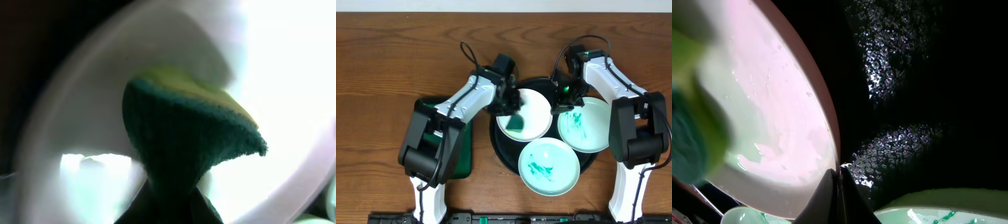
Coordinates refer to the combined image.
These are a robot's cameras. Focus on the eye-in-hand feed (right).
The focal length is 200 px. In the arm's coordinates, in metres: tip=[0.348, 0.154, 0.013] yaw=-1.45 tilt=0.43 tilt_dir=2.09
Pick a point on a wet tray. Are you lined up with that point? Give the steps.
Wet tray: at (936, 74)
Spot straight below the gripper: (851, 151)
Offset right in the picture: about 0.031 m
Offset up in the picture: about 0.051 m
Picture right, in the arm's axes = (cos(yaw), sin(yaw)) = (cos(-1.45), sin(-1.45)) = (0.121, -0.993)
Picture up, in the arm's axes = (-sin(yaw), cos(yaw)) = (0.993, 0.121)
Move = offset right * picture right + offset up * picture up = 0.031 * (0.121, -0.993) + 0.051 * (0.993, 0.121) = (0.054, -0.025) m
New position = tip + move = (0.348, 0.154) + (0.054, -0.025) = (0.402, 0.129) m
Length of the move = sqrt(0.054^2 + (-0.025)^2) = 0.060 m
Lined up (within 0.02 m)? 0.060 >= 0.02, so no
